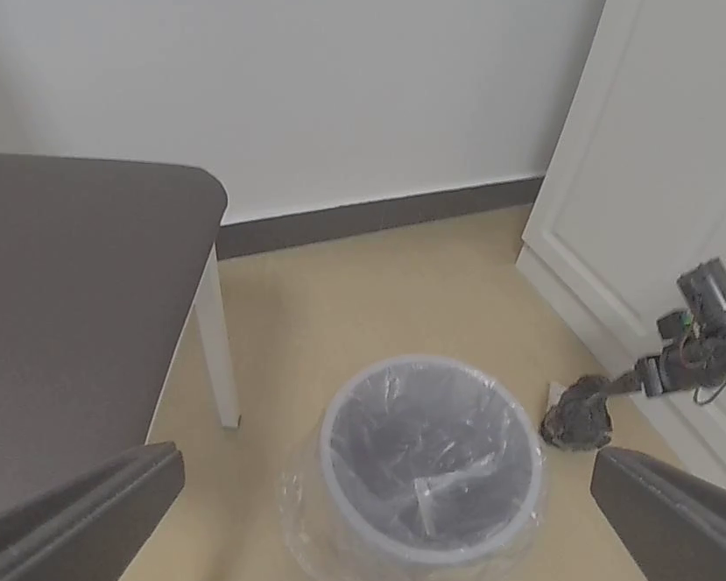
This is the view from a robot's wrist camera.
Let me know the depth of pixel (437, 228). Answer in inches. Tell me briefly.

Relative to the camera, pixel (437, 228) sits at a depth of 44 inches.

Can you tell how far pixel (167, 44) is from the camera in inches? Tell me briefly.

The distance from the camera to pixel (167, 44) is 24 inches.

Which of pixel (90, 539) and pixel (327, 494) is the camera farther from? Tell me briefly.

In this photo, of pixel (90, 539) and pixel (327, 494), the more distant one is pixel (327, 494).

